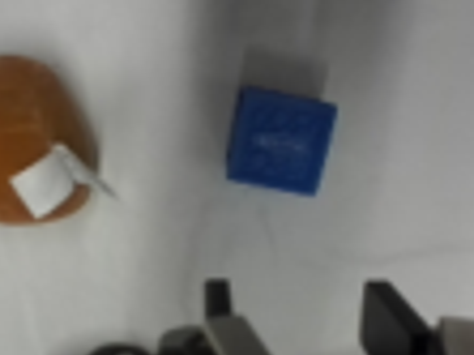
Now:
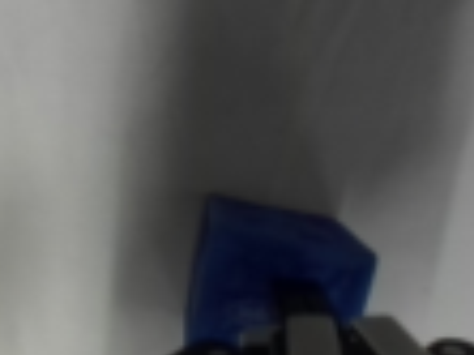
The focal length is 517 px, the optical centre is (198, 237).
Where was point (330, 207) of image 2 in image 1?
[317, 92]
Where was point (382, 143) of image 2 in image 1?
[348, 50]
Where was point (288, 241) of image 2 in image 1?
[287, 97]
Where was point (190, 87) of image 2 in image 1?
[230, 15]
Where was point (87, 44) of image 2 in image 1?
out of view
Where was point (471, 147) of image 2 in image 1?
[404, 53]
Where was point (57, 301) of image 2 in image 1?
[145, 152]
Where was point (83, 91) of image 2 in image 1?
[165, 17]
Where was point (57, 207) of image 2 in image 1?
[147, 91]
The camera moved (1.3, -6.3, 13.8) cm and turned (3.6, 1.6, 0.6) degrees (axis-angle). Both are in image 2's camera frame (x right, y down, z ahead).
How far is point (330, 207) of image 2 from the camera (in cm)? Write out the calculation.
Same point in image 1: (317, 92)
Lens distortion: small
Without the rotation = (317, 92) rotated by (-3.6, -1.6, -0.6) degrees = (299, 126)
Shift in y = 126 - 207 = -81 px
Pixels from centre = 126 - 237 = -111 px
Depth = (focal length · move down - pixels from centre · move ahead) / shift = (517 · (-6.3) - (-111) · 13.8) / (-81) = (-3257.1 - (-1531.8)) / (-81) = -1725.3 / (-81) = 21.3 cm
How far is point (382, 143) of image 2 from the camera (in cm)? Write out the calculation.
Same point in image 1: (348, 50)
Lens distortion: small
Without the rotation = (348, 50) rotated by (-3.6, -1.6, -0.6) degrees = (328, 86)
Shift in y = 86 - 143 = -57 px
Pixels from centre = 86 - 237 = -151 px
Depth = (focal length · move down - pixels from centre · move ahead) / shift = (517 · (-6.3) - (-151) · 13.8) / (-57) = (-3257.1 - (-2083.8)) / (-57) = -1173.3 / (-57) = 20.6 cm
